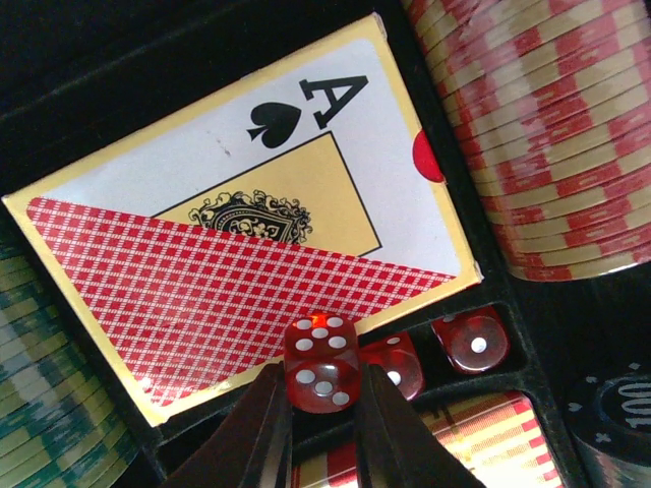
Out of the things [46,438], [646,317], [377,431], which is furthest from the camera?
[646,317]

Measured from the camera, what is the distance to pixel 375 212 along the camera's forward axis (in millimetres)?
87

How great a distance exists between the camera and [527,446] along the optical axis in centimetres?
9.9

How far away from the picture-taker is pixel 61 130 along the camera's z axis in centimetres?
8.9

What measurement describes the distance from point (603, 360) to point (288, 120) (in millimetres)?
111

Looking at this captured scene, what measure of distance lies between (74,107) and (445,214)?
0.283 feet

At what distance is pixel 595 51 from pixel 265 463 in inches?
3.38

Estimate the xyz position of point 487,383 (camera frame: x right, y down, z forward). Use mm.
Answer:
(43, 35, 101)

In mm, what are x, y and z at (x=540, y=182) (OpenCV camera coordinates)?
(42, -12, 75)

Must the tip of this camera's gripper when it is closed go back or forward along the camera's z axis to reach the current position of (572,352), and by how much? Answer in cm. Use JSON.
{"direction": "forward", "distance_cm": 1.9}

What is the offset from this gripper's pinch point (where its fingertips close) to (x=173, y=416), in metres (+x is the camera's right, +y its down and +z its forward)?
(-0.038, 0.009, 0.005)

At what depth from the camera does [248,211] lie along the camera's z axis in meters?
0.086

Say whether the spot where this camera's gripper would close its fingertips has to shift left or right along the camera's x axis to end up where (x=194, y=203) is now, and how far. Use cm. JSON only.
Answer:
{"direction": "left", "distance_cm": 2.8}

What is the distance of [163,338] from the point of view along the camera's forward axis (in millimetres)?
93

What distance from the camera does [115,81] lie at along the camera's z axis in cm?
8.8

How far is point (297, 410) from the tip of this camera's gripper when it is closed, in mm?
23

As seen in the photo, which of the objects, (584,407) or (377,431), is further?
(584,407)

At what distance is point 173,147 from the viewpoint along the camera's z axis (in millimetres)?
83

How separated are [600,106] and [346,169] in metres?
0.047

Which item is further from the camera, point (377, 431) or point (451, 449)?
point (451, 449)

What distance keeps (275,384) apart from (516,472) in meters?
0.069

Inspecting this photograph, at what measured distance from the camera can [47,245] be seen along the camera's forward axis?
0.284ft

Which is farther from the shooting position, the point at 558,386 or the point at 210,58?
the point at 558,386

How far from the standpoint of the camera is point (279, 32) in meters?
0.085

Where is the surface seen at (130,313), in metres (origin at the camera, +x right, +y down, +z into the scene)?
(-0.044, 0.016, 0.091)

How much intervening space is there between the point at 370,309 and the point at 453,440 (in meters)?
0.041

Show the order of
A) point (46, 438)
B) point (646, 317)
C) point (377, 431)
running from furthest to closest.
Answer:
1. point (646, 317)
2. point (46, 438)
3. point (377, 431)
